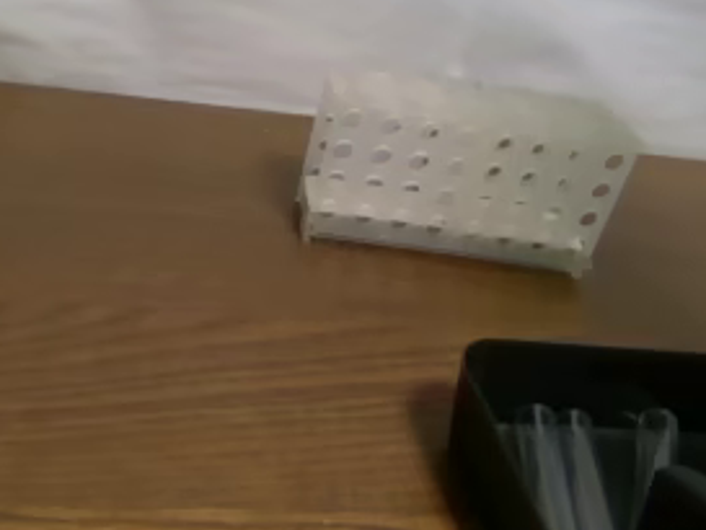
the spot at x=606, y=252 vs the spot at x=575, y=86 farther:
the spot at x=575, y=86
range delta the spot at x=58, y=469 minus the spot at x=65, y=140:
-21.9 centimetres
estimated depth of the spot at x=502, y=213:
52.6 centimetres
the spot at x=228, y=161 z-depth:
56.6 centimetres
